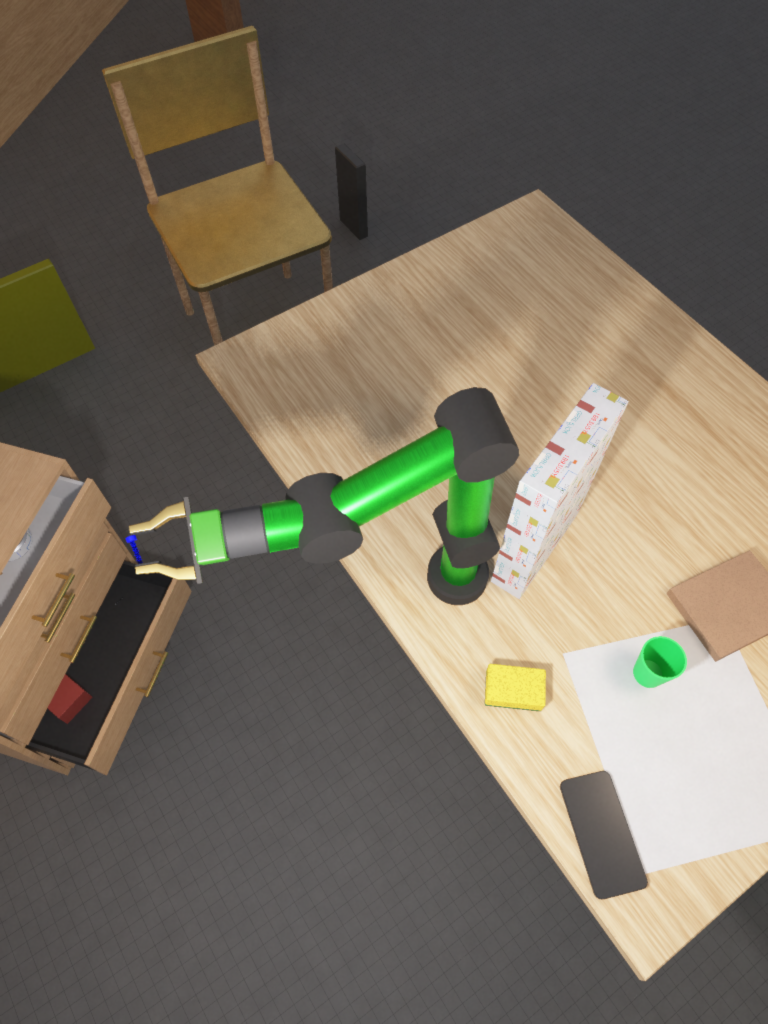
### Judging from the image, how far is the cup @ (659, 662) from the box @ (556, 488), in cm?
~38.7 cm

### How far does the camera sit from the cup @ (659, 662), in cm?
~114.4 cm

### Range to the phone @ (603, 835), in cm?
~102.8 cm

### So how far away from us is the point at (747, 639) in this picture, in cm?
~115.1 cm

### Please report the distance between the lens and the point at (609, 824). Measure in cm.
~103.5 cm

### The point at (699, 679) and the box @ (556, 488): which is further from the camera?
the point at (699, 679)

